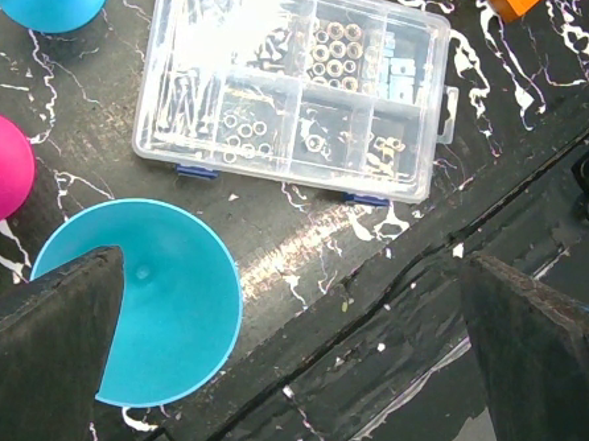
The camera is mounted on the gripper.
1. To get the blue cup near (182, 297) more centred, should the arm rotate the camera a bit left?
Yes
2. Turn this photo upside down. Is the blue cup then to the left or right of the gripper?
Right
